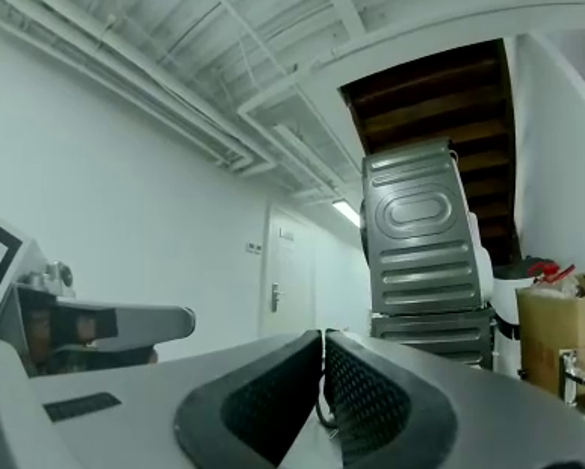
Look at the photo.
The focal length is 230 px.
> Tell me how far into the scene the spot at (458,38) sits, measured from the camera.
The depth is 87.1 cm.
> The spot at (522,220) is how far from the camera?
About 159.5 cm.
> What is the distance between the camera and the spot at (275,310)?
251.5 cm.
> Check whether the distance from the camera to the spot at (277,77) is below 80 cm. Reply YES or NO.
NO
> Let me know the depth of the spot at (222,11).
It's roughly 106.1 cm from the lens.
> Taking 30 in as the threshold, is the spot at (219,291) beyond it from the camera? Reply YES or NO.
YES
